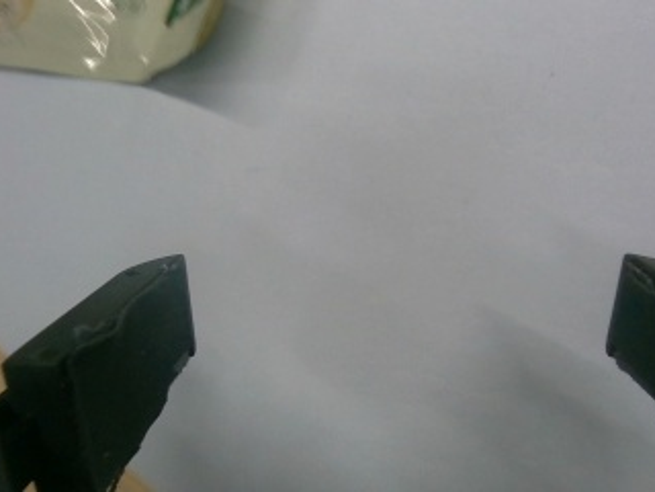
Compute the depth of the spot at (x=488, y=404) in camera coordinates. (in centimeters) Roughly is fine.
About 12 cm.
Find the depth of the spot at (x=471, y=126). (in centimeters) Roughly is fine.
The depth is 15 cm.
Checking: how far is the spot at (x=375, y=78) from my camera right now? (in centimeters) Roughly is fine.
16 cm or so.
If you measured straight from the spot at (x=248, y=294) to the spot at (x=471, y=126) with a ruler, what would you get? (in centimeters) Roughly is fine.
They're about 9 cm apart.
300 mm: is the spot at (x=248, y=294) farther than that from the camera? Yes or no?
No.
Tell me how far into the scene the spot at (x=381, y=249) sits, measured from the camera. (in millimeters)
About 139 mm from the camera.
